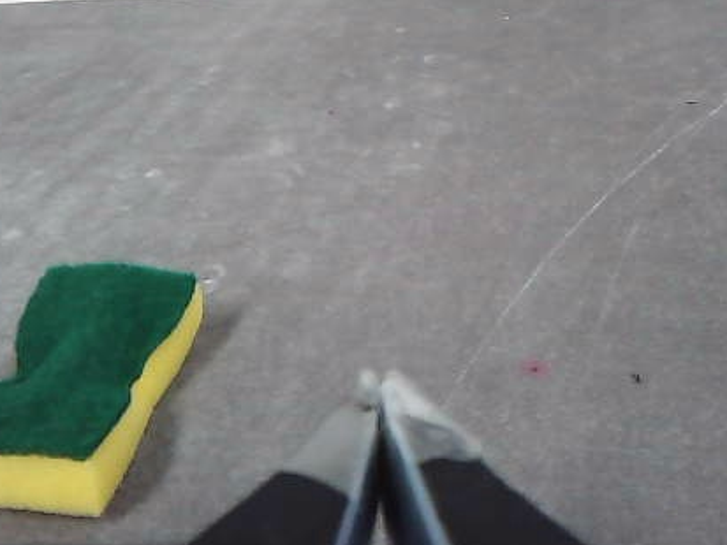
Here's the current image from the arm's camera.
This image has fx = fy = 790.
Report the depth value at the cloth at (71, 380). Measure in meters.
about 0.274 metres

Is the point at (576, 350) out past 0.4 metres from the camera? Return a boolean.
false

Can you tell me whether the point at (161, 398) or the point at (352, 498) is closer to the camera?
the point at (352, 498)

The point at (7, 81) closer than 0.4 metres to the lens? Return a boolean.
false

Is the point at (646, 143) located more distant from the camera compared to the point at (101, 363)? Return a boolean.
true

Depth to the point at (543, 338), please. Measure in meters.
about 0.323 metres

